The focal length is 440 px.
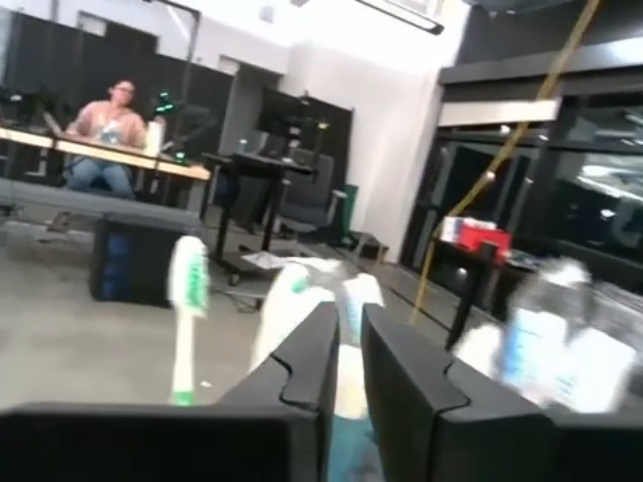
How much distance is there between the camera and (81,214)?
2.481 metres

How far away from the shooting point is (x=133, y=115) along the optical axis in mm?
3018

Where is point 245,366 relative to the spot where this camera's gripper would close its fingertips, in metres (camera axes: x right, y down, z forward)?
(-0.390, 0.612, 2.060)

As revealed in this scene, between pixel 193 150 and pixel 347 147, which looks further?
pixel 347 147

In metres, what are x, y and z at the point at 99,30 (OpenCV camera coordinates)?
(-2.121, -2.016, 4.055)

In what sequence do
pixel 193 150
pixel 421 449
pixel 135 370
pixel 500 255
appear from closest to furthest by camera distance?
pixel 421 449 → pixel 135 370 → pixel 500 255 → pixel 193 150

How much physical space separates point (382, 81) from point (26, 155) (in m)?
3.932

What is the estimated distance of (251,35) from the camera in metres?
4.858

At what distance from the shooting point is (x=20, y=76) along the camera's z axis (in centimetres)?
386.7

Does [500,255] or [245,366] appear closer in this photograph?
[245,366]

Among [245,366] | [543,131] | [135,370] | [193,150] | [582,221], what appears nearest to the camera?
[135,370]

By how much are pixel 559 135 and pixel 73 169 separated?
152.71 inches

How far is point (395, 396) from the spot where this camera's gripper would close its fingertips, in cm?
3.5

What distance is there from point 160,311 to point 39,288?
0.670 meters

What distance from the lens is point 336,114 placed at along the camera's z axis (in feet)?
17.046

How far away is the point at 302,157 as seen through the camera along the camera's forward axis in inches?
143.62

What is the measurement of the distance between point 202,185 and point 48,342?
4.249 feet

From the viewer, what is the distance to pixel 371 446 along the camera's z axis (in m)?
0.193

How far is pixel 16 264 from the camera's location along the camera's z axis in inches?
102.44

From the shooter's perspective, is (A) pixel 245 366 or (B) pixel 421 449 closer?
(B) pixel 421 449

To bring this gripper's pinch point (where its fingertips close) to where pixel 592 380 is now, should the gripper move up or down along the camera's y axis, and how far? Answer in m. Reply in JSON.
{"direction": "down", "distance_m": 0.032}

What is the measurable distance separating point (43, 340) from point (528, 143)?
162.90 inches

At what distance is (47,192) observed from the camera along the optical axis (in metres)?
2.385

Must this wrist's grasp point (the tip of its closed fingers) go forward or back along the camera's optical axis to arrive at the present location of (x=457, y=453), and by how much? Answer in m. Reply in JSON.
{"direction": "back", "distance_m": 0.057}

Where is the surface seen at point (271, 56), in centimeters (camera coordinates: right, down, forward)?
(-58.1, -211.0, 495.8)

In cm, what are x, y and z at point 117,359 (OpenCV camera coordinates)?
(-92.5, 53.6, 191.5)

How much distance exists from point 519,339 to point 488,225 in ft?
8.553
